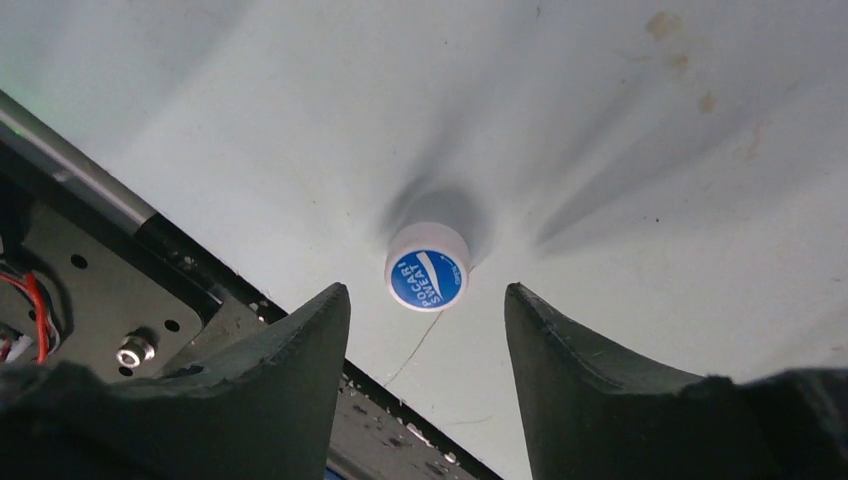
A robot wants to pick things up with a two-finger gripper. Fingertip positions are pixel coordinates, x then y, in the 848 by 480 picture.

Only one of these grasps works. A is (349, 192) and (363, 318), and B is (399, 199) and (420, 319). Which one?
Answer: B

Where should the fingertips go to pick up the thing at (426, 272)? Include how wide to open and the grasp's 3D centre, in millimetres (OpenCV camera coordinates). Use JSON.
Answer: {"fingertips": [[357, 255], [497, 269]], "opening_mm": 52, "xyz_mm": [0, 8, 158]}

